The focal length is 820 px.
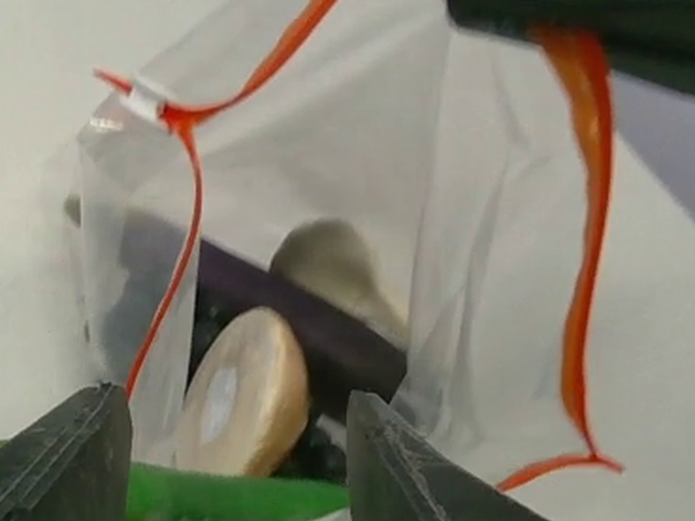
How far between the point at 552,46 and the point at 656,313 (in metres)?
0.474

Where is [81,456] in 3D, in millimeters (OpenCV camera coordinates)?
(-36, 27, 107)

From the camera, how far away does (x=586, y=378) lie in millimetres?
548

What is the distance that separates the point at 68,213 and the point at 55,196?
13mm

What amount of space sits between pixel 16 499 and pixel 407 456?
0.049 m

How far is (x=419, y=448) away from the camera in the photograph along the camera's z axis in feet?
0.364

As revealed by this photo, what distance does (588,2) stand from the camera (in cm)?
18.3

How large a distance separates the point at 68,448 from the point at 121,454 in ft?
0.111

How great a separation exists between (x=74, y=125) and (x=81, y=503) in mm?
424

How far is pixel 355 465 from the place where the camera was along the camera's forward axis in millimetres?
129

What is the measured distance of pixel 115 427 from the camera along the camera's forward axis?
13.1 cm

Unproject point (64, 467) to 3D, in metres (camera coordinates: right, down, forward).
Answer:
(-0.036, 0.026, 0.099)

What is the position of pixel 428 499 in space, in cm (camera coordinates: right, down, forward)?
(0.9, 2.7, 9.1)

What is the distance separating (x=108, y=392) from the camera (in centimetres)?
13.5

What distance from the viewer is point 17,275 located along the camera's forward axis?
0.413 m

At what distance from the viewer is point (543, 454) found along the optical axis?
0.491 m

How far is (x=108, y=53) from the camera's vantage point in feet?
1.782

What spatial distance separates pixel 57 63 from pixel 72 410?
0.449 meters
